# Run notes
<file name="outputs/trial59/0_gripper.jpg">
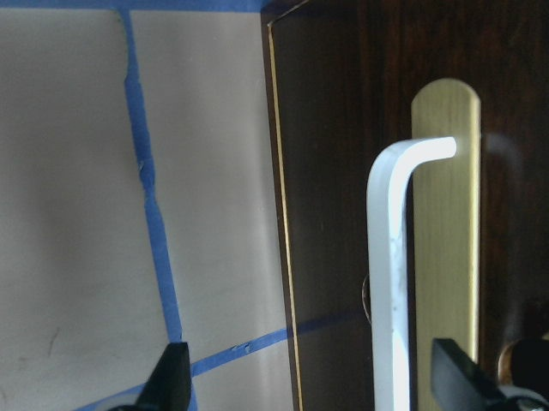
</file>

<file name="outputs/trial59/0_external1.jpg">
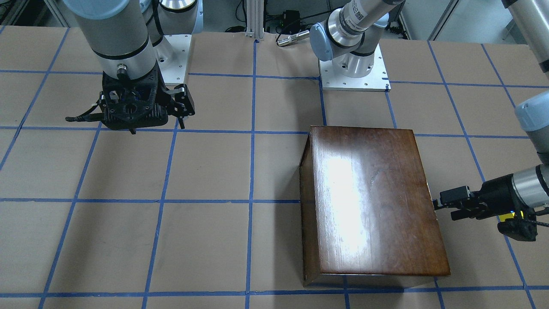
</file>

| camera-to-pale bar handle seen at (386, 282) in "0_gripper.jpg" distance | 6 inches. |
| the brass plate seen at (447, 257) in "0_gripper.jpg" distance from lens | 6 inches. |
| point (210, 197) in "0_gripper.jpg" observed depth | 11 inches. |
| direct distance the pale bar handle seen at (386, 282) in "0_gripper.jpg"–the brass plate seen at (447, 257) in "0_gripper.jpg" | 1 inch. |
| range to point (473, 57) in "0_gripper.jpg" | 6 inches. |
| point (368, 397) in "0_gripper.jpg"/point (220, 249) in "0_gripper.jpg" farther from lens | Point (220, 249) in "0_gripper.jpg". |
